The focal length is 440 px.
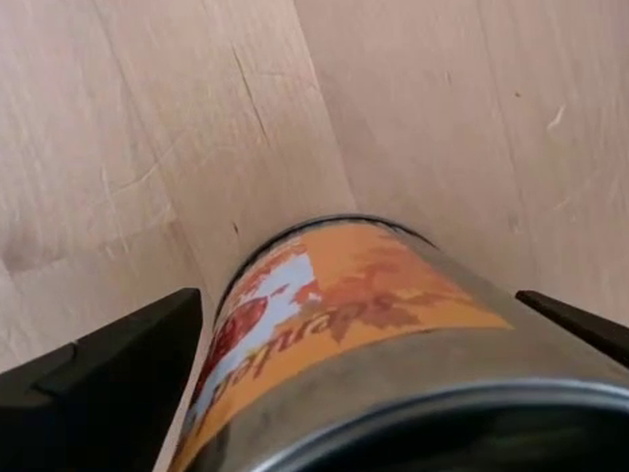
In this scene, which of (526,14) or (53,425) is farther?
(526,14)

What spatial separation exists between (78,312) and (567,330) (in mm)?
123

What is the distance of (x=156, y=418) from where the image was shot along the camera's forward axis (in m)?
0.084

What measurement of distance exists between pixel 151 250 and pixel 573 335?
103 millimetres

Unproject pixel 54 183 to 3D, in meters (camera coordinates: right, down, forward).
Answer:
(-0.068, -0.014, 0.115)

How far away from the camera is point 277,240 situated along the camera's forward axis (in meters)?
0.122

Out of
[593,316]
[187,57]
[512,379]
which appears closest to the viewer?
[512,379]

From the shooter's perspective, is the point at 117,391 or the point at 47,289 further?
the point at 47,289

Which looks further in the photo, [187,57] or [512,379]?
[187,57]

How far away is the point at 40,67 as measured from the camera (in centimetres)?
10.8

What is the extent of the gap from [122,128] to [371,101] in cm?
6.5

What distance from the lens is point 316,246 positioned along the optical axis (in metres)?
0.102

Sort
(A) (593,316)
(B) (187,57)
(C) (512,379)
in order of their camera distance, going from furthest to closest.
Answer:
(B) (187,57), (A) (593,316), (C) (512,379)

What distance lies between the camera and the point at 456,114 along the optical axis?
0.119 metres

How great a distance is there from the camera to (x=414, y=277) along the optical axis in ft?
0.263

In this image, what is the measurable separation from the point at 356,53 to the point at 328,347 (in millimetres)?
83

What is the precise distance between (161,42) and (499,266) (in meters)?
0.112

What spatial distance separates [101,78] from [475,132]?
10.0 centimetres

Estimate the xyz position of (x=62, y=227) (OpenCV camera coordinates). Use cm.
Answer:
(-6.8, -0.2, 11.8)

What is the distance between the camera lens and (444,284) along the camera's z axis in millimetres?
80

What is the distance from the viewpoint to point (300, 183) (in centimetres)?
12.0

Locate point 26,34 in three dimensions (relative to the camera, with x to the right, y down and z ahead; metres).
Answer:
(-0.070, -0.049, 0.106)

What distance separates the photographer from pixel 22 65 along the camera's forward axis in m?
0.108
